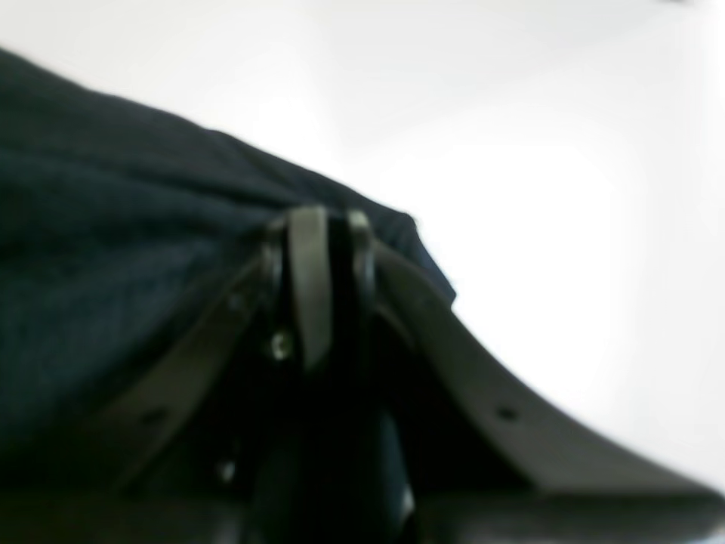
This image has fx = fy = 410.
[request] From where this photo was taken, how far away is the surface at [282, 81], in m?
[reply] 0.139 m
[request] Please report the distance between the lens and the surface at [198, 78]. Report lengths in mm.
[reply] 132 mm
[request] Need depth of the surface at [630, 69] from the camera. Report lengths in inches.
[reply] 7.2 in
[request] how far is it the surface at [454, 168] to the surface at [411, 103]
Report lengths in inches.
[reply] 1.1 in
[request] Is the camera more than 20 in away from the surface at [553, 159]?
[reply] No
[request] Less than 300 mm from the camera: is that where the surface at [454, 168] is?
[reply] Yes
